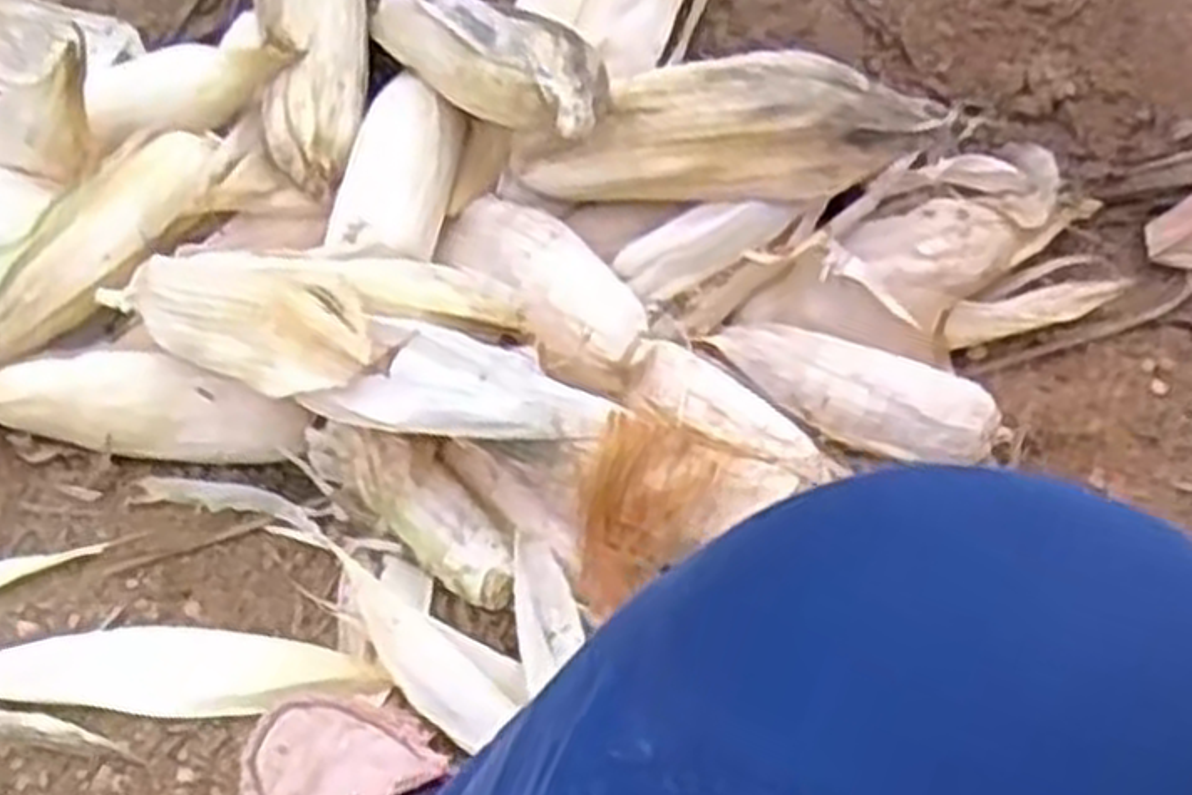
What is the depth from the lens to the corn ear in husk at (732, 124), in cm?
71.5
